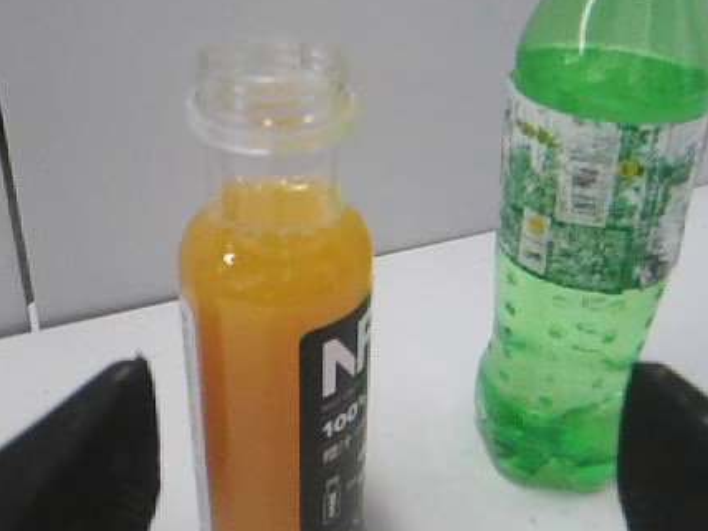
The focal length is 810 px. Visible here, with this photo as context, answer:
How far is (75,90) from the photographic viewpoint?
0.339 metres

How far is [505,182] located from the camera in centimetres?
27.2

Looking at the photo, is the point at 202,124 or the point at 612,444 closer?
the point at 202,124

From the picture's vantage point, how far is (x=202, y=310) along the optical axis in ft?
0.671

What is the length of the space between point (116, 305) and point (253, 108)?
0.242m

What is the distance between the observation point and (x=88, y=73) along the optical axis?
1.105 ft

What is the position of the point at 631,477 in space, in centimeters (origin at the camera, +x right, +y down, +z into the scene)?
(3.9, 2.9, 11.7)

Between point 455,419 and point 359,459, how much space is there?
4.13 inches

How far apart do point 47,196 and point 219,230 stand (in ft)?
0.623

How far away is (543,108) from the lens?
0.789ft

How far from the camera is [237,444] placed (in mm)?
222

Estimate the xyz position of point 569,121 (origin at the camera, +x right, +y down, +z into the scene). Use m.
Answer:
(0.063, -0.042, 0.235)

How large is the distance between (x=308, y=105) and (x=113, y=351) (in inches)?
8.77

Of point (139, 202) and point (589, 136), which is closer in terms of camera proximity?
point (589, 136)

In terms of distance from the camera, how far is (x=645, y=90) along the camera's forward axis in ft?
0.746

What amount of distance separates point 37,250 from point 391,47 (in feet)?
0.618

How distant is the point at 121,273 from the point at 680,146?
0.864 feet

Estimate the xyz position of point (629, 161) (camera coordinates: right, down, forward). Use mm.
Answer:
(80, -30, 235)

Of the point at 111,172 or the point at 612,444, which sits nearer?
the point at 612,444

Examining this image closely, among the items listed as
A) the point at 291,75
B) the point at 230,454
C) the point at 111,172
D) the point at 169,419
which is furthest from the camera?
the point at 111,172

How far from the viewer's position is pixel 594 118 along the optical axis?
231mm

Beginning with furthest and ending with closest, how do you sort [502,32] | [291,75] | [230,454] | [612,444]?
1. [502,32]
2. [612,444]
3. [230,454]
4. [291,75]

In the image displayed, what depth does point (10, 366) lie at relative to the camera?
36.6cm
